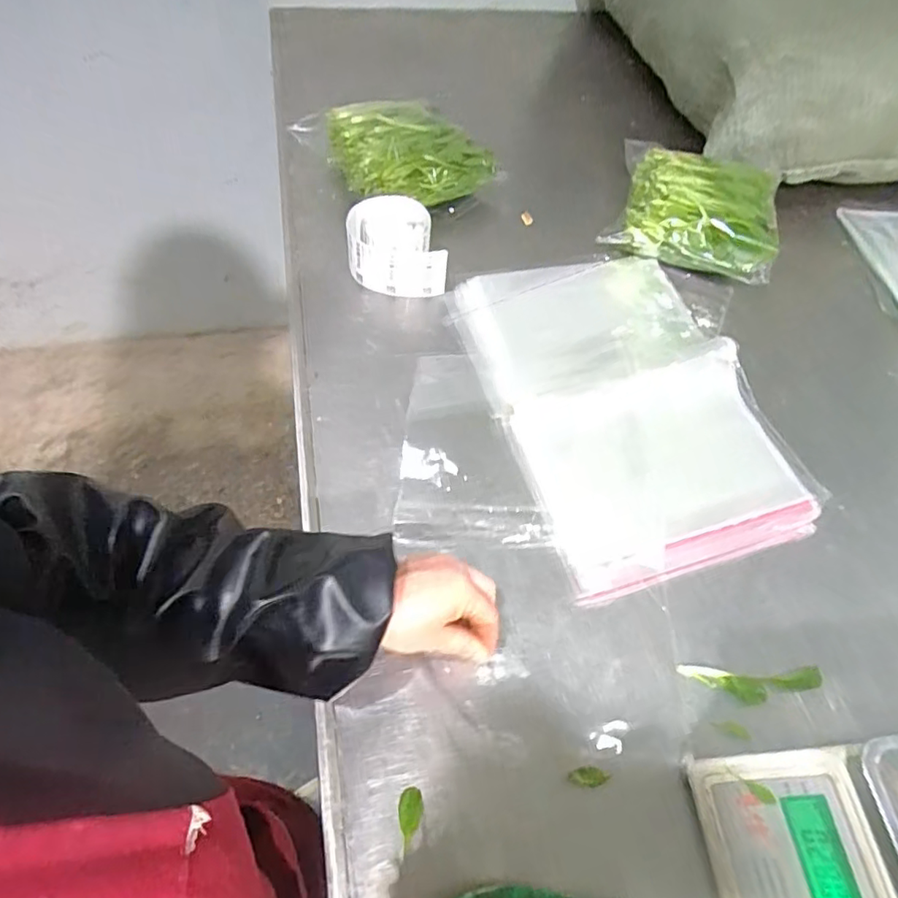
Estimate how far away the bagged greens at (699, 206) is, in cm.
72.3
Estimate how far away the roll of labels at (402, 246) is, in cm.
67.4
